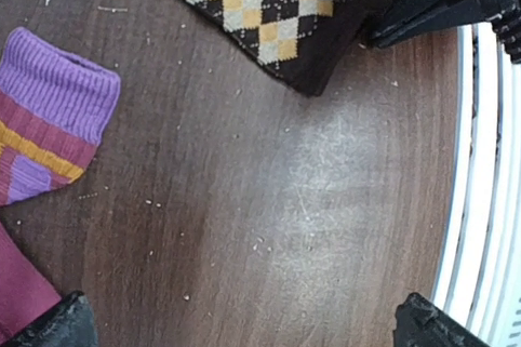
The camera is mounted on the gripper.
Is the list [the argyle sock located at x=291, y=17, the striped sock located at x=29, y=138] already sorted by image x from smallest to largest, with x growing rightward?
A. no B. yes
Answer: A
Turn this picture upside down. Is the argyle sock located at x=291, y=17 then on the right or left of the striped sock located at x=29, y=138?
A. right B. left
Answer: B
